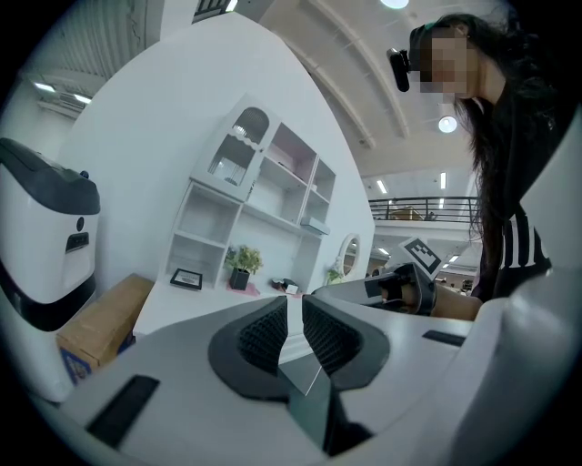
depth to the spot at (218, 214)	33.9 inches
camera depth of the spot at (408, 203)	177.9 inches
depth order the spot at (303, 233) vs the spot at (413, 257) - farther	the spot at (303, 233)
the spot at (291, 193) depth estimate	44.4 inches
